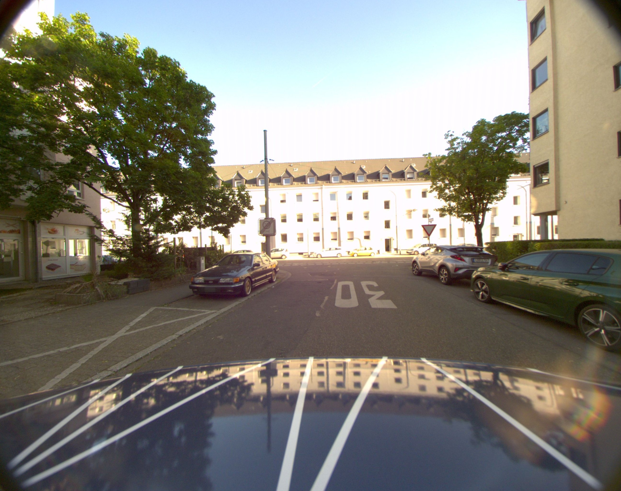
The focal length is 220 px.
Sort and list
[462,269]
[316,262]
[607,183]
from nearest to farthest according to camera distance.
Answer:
[462,269], [607,183], [316,262]

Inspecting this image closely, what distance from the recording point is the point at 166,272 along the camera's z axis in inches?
335

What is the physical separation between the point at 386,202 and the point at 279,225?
18.9 meters

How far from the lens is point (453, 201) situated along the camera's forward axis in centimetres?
1662

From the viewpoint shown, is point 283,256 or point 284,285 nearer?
point 284,285

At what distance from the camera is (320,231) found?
110ft

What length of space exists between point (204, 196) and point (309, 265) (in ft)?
30.9

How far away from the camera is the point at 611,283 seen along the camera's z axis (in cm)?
310

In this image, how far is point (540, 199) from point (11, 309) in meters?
22.2

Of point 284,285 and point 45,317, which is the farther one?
point 284,285

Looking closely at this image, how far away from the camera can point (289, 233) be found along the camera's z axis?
33824 millimetres

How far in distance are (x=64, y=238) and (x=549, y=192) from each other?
88.5 feet

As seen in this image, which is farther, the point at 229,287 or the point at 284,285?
the point at 284,285

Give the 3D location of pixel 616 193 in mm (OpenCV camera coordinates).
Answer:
(12351, -2210, 8846)

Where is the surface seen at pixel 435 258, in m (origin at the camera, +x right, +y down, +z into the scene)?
(5.19, 0.44, 9.15)

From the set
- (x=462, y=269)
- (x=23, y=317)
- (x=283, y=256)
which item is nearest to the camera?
(x=23, y=317)

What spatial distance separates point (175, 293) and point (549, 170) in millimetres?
18729

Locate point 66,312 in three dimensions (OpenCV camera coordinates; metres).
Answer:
(-6.56, 1.71, 5.83)

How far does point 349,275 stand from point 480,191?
1157cm

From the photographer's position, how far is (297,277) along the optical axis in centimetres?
1198

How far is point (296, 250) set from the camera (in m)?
33.8

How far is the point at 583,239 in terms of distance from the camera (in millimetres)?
10106

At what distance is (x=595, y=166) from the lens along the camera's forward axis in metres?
9.56
